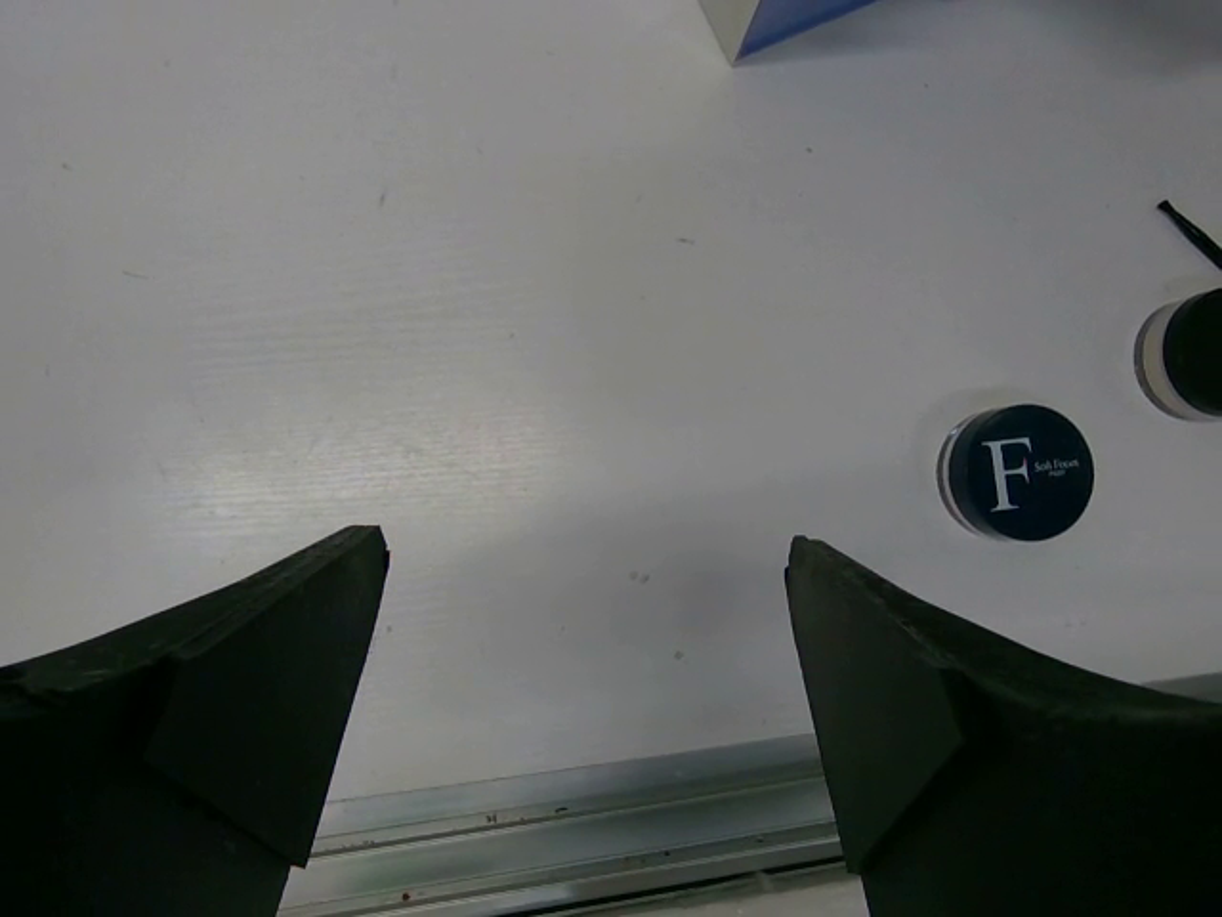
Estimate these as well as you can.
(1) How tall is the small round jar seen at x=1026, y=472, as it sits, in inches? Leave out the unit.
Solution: 1.0
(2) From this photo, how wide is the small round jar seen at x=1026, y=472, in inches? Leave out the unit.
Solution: 2.7
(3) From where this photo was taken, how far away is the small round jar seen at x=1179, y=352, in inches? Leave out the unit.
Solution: 13.8
